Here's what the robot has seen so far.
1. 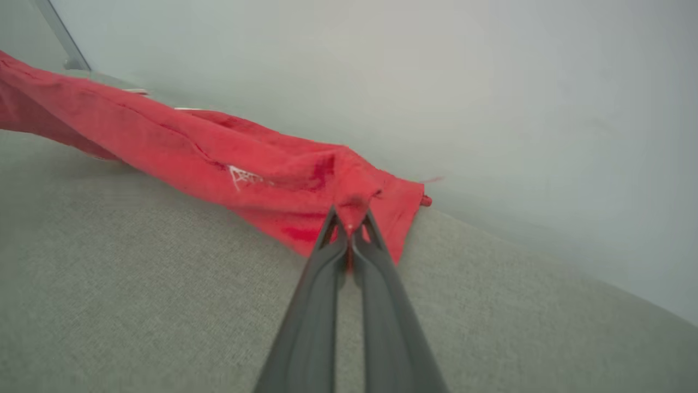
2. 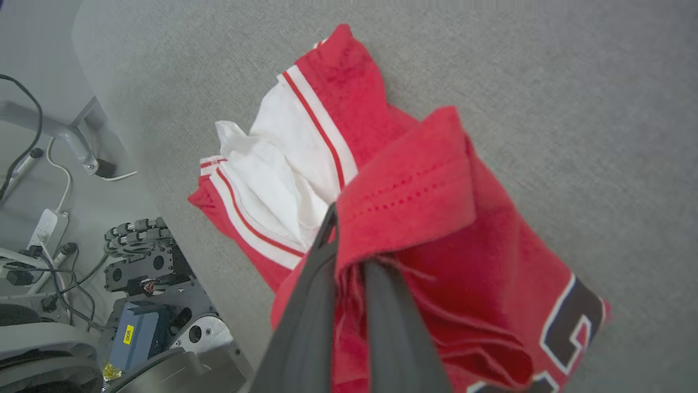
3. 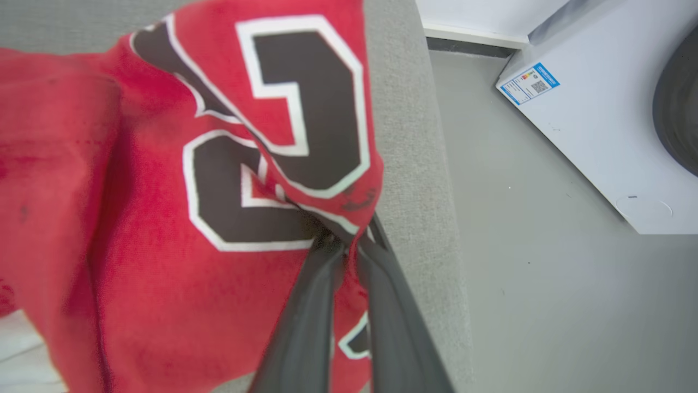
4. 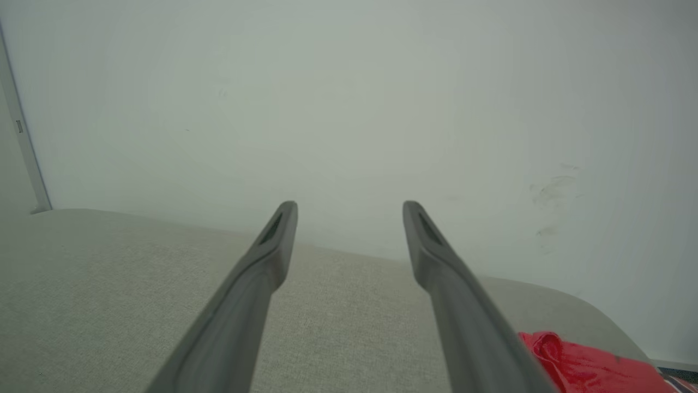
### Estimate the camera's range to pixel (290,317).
0.308 metres.

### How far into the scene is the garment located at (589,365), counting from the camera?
0.234 metres.

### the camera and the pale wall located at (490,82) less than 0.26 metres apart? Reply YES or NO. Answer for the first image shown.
NO.

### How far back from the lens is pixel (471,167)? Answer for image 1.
0.406 metres.

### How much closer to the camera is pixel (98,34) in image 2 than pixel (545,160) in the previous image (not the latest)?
0.360 metres.

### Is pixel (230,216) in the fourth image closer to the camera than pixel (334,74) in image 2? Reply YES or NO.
NO.

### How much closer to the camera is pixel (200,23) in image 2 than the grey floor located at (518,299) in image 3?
0.326 metres.

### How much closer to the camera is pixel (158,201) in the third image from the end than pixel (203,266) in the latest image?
0.121 metres.

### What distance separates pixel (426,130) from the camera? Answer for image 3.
0.198 metres.

